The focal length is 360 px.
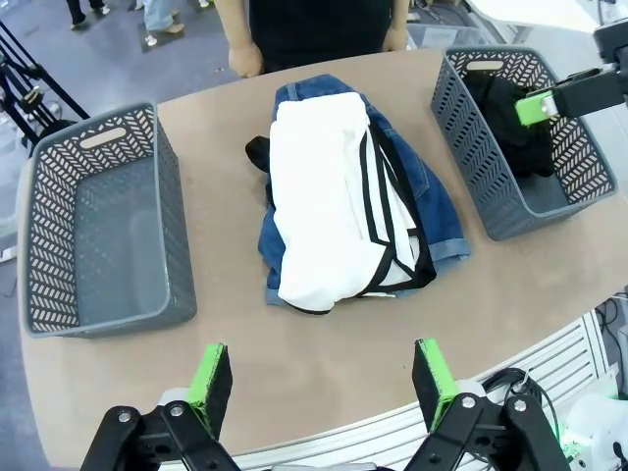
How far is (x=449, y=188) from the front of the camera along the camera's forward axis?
1.753 feet

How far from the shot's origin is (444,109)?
534mm

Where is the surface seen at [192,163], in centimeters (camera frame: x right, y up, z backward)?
(-19.5, 12.1, -54.6)

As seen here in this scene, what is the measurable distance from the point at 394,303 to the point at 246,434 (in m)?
0.269

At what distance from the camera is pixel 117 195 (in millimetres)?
523

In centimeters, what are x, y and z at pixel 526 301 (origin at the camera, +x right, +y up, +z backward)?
(32.9, -9.9, -47.4)

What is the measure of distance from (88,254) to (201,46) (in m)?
1.783

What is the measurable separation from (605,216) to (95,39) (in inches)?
112.93

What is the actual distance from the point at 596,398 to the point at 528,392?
0.201 m

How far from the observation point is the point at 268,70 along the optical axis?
0.790 metres

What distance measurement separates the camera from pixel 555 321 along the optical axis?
1.518ft

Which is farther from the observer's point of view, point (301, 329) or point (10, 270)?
point (10, 270)

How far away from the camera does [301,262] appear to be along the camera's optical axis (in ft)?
1.331

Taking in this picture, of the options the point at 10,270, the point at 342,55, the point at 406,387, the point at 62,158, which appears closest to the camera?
the point at 406,387

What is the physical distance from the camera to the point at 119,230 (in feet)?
1.650

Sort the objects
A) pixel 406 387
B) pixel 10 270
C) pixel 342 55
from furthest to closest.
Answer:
pixel 10 270 → pixel 342 55 → pixel 406 387

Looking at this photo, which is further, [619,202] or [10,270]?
[10,270]

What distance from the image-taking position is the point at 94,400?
421 mm

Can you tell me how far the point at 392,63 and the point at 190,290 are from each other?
1.795ft

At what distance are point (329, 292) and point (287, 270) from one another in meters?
0.054

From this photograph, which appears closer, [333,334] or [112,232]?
[333,334]

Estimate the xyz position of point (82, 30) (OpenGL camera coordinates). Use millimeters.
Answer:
(-1749, 1570, -1953)

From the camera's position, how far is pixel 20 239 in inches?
19.61
